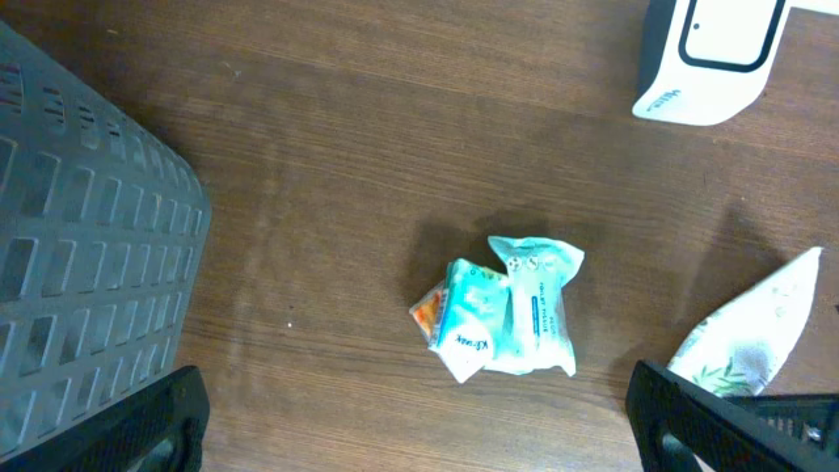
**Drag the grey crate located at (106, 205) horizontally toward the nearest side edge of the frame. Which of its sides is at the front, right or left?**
Left.

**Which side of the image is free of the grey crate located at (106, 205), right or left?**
Right.

